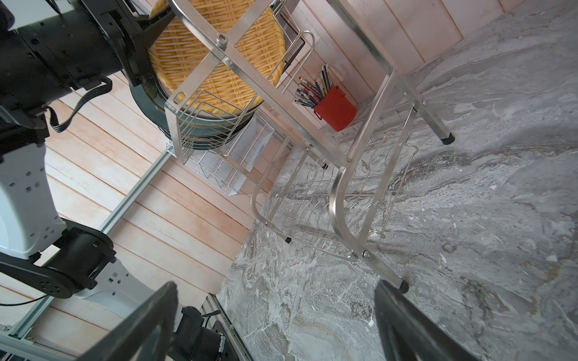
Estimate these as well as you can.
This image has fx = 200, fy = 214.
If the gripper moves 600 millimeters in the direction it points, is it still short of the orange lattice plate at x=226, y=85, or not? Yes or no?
no

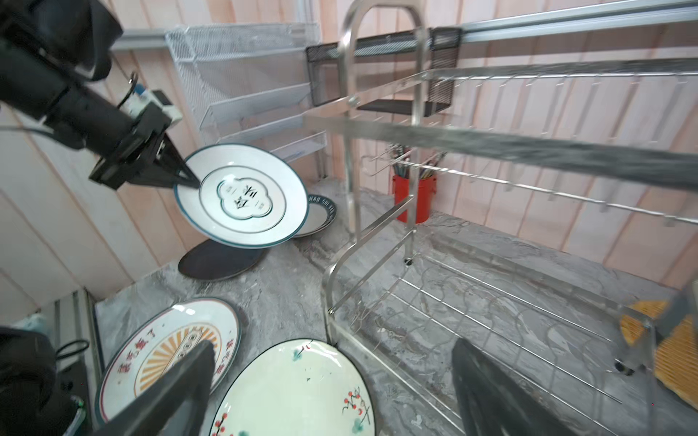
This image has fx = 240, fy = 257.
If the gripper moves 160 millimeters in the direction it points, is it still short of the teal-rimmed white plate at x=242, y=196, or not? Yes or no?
yes

